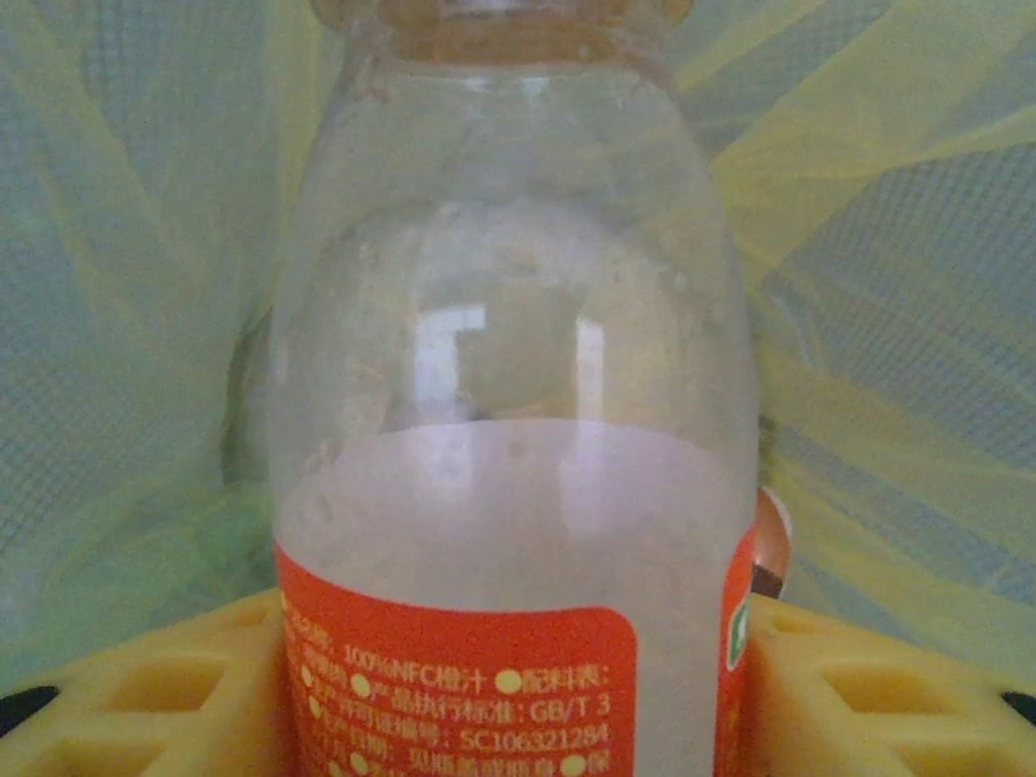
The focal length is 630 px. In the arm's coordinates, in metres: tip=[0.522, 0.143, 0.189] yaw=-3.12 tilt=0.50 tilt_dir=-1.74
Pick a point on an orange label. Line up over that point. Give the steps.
Orange label: pixel (405, 692)
Spot straight below the gripper: (527, 621)
Offset right in the picture ≈ -0.015 m
Offset up in the picture ≈ 0.006 m (as if seen from straight overhead; perspective puts the point's pixel below the landing spot)
Picture right, in the arm's axes = (cos(yaw), sin(yaw)) = (cos(-3.12), sin(-3.12)) = (-1.000, -0.022)
Picture up, in the arm's axes = (-sin(yaw), cos(yaw)) = (0.022, -1.000)
Move = offset right × picture right + offset up × picture up = -0.015 × (-1.000, -0.022) + 0.006 × (0.022, -1.000) = (0.015, -0.006) m
Goal = tip + move = (0.522, 0.143) + (0.015, -0.006) = (0.537, 0.137) m
Length of the move = √(0.015² + (-0.006)²) = 0.016 m
Lined up before moving (within 0.02 m)? 0.016 < 0.02, so yes
